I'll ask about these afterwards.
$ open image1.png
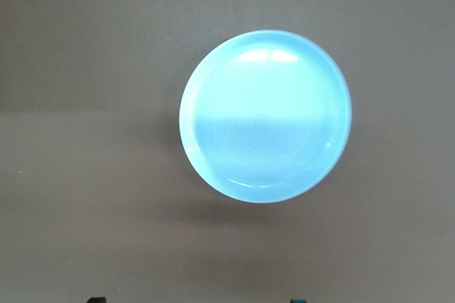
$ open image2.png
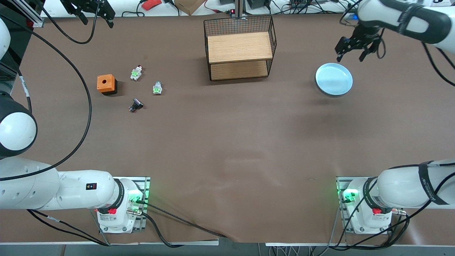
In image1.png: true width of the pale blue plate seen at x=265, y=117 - 186 millimetres
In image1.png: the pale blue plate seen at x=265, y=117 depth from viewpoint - 350 millimetres
